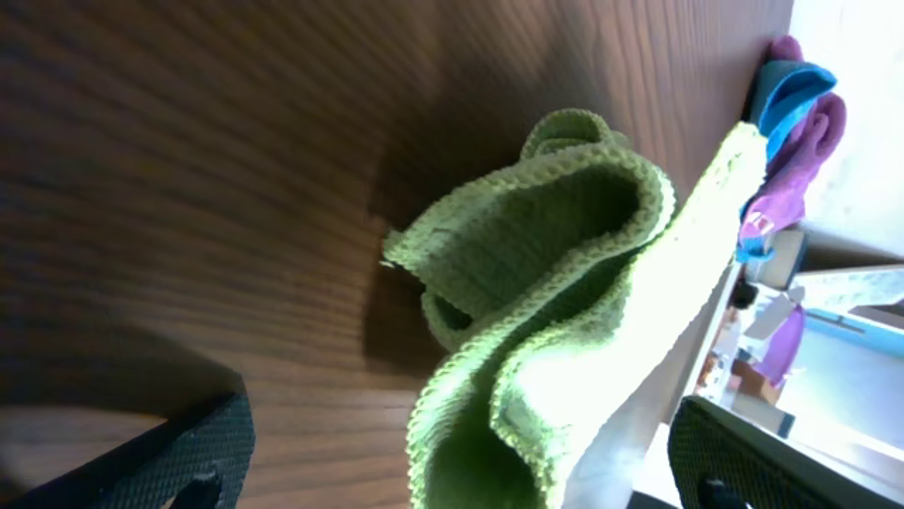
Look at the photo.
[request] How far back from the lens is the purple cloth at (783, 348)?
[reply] 1.540 m
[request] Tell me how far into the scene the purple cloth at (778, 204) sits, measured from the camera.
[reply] 0.549 m
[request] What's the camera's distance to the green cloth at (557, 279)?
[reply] 0.092 m
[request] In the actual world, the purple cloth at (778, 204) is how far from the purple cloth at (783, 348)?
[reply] 1.282 m
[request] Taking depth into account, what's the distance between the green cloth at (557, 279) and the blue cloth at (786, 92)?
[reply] 0.526 m
